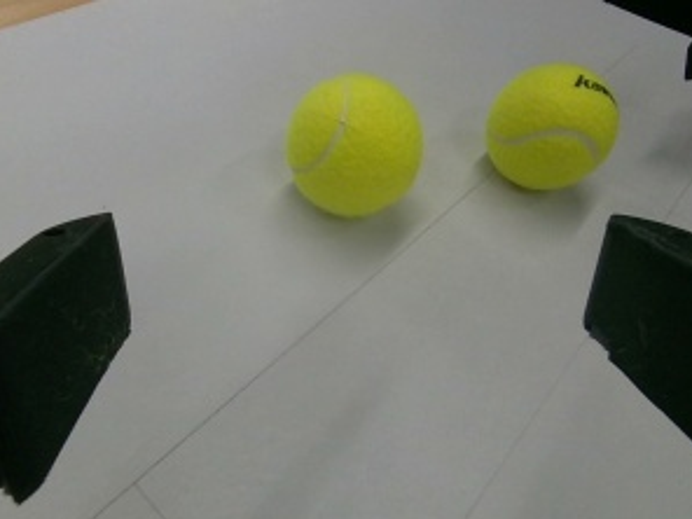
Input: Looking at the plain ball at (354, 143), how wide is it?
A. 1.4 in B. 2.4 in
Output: B. 2.4 in
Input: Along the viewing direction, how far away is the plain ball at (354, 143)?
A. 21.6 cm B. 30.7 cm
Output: A. 21.6 cm
